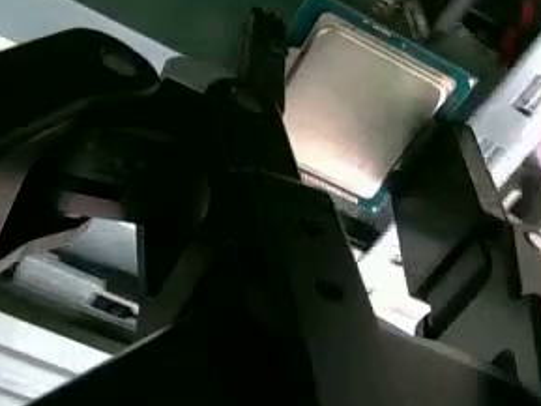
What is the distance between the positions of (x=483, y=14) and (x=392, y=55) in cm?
5.9

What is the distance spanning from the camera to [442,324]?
12.7 centimetres

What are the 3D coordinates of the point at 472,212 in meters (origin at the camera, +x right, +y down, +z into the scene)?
(0.035, 0.002, 0.129)

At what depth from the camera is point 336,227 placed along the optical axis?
3.61 inches

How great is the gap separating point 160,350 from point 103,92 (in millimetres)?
40

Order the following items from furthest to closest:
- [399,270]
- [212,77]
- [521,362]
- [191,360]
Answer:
[399,270] → [212,77] → [521,362] → [191,360]

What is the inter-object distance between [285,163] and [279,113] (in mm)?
15

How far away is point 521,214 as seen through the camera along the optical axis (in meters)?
0.38

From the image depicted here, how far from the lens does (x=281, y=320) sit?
0.08 m

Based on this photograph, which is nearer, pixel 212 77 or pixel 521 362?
pixel 521 362

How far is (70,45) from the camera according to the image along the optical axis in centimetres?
10.6

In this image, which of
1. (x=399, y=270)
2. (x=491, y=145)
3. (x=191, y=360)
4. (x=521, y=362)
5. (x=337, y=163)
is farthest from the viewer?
(x=399, y=270)

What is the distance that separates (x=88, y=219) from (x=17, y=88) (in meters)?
0.03

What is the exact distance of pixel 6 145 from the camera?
0.09 meters

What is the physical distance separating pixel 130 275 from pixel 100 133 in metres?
0.14

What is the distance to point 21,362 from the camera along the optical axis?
25.1cm

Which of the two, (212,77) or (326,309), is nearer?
(326,309)

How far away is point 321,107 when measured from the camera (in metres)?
0.15

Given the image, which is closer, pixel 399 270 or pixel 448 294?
pixel 448 294

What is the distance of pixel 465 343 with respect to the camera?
0.378 feet

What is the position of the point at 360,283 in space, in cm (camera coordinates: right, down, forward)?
(1.0, 0.9, 8.5)

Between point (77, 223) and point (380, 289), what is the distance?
13.5 cm

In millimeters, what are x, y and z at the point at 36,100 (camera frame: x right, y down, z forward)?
(-29, -13, 94)
